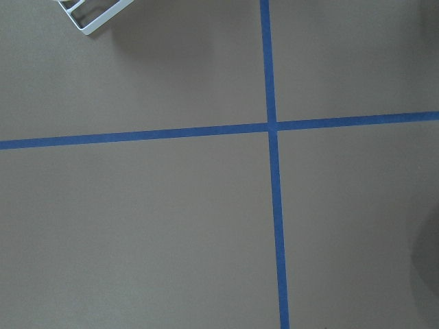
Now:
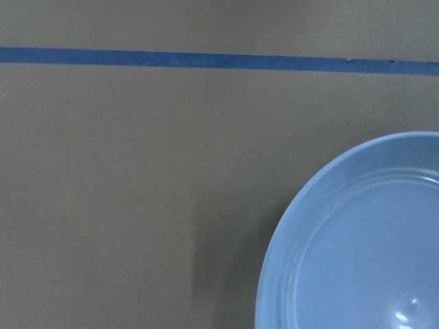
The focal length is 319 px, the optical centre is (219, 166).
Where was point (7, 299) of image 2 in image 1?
[306, 251]
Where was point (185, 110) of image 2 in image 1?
[389, 148]
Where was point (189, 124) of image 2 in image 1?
[392, 156]
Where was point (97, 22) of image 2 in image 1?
[335, 101]
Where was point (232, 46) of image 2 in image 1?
[414, 107]
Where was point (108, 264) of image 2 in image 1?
[354, 233]
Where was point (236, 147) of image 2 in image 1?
[419, 167]
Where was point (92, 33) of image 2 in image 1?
[333, 108]
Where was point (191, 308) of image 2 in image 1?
[398, 254]
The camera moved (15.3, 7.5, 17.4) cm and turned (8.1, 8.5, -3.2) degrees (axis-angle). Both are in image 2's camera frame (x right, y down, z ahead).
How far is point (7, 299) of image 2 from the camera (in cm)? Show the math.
Same point in image 1: (306, 251)
Lens distortion: small
Corrected for the turn = (306, 251) rotated by (-8.1, -8.5, 3.2) degrees = (254, 302)
Shift in x = 254 - 7 = 247 px
Pixels from centre = 254 - 219 = 35 px
Depth = (focal length × move right - pixels from centre × move ahead) / shift = (319 × 15.3 - 35 × 17.4) / 247 = (4880.7 - 609) / 247 = 4271.7 / 247 = 17.3 cm
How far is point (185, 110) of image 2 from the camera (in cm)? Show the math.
Same point in image 1: (389, 148)
Lens distortion: small
Corrected for the turn = (389, 148) rotated by (-8.1, -8.5, 3.2) degrees = (332, 201)
Shift in x = 332 - 185 = 147 px
Pixels from centre = 332 - 219 = 113 px
Depth = (focal length × move right - pixels from centre × move ahead) / shift = (319 × 15.3 - 113 × 17.4) / 147 = (4880.7 - 1966.2) / 147 = 2914.5 / 147 = 19.8 cm
